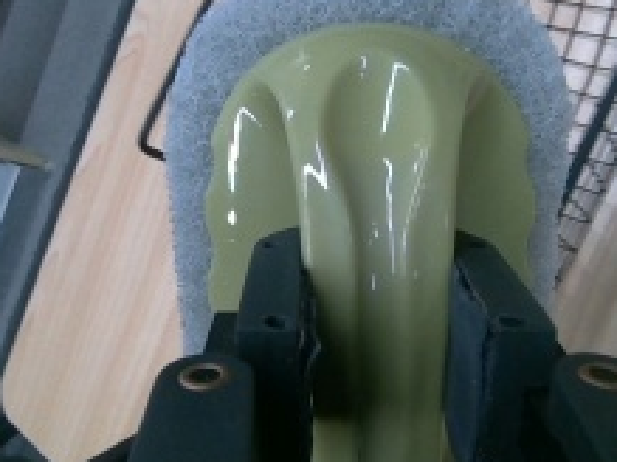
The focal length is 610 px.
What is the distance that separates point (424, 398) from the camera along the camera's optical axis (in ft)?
0.295

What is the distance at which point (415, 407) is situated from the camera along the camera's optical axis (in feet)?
0.294

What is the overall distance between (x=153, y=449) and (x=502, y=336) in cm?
4.3

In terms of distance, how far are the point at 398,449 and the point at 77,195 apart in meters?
0.397

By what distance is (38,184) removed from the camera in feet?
4.405

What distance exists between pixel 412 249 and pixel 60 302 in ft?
1.320

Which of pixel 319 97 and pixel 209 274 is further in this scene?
pixel 209 274

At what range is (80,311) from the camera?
0.425 m

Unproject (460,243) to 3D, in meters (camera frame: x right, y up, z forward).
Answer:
(0.024, -0.002, 0.095)

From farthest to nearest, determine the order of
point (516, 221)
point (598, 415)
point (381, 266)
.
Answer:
point (516, 221), point (381, 266), point (598, 415)

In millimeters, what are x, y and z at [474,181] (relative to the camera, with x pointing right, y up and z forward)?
(28, 8, 103)

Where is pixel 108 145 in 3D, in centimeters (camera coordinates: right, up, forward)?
(-14.0, 6.0, 43.0)

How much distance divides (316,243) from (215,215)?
3.3 cm

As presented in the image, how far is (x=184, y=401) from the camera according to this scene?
66mm

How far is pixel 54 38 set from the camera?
57.07 inches

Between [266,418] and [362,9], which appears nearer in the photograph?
[266,418]

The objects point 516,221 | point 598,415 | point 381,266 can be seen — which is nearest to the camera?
point 598,415

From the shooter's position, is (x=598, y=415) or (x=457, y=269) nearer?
(x=598, y=415)

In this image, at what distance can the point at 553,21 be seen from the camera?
0.280 m

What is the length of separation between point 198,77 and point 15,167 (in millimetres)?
1335

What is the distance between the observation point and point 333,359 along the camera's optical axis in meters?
0.090

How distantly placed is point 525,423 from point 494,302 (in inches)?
0.63

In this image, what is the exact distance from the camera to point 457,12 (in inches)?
4.00
